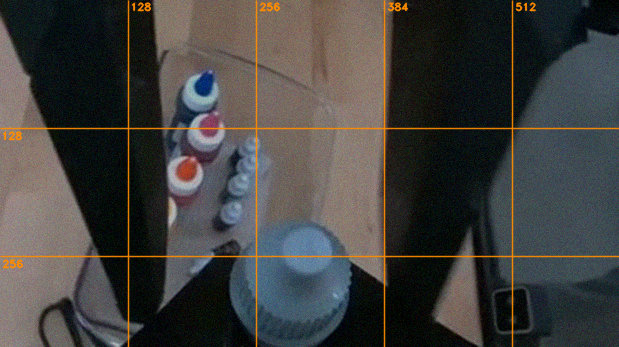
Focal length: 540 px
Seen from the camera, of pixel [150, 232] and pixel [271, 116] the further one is pixel [271, 116].
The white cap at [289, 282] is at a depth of 8cm.
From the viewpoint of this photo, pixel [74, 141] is 7cm away.
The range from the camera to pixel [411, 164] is 8cm.
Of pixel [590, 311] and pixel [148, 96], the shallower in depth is pixel [148, 96].
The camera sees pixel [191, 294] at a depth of 8cm.
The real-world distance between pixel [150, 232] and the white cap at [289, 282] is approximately 2cm.
